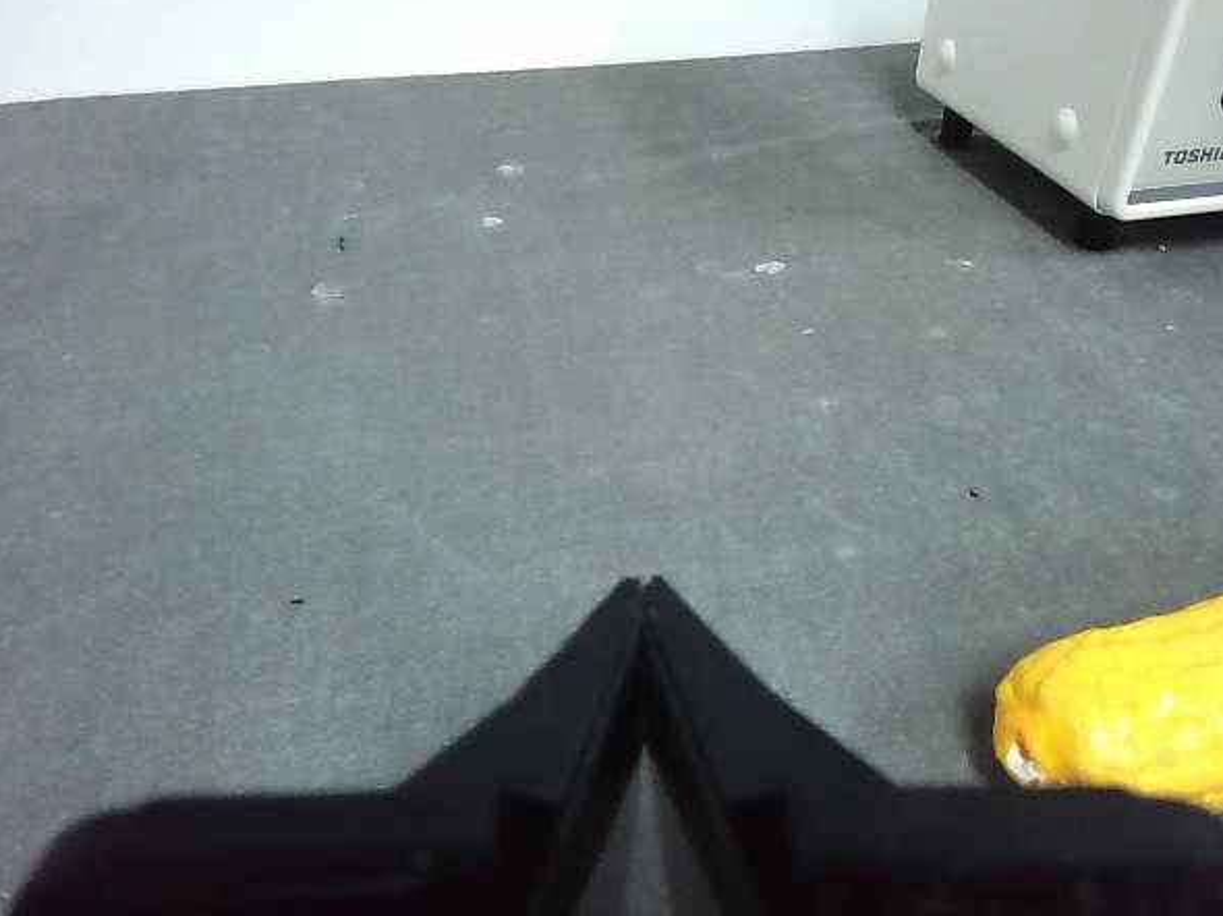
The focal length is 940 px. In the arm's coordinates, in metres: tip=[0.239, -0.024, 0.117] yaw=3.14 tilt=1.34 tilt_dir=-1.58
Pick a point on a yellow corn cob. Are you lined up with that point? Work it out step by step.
Yellow corn cob: pixel (1168, 707)
Spot straight below the gripper: below the image
Error right in the image ≈ 0.109 m
Error up in the image ≈ 0.046 m
Image right, in the arm's axes = (cos(yaw), sin(yaw)) = (cos(3.14), sin(3.14)) = (-1.000, 0.002)
Image up, in the arm's axes = (-sin(yaw), cos(yaw)) = (-0.002, -1.000)
Move = error right * image right + error up * image up = 0.109 * (-1.000, 0.002) + 0.046 * (-0.002, -1.000) = (-0.109, -0.046) m
New position = tip + move = (0.239, -0.024) + (-0.109, -0.046) = (0.130, -0.070) m
Distance to move = sqrt((-0.109)^2 + (-0.046)^2) = 0.118 m
Lined up (within 0.02 m)? 0.118 >= 0.02, so no
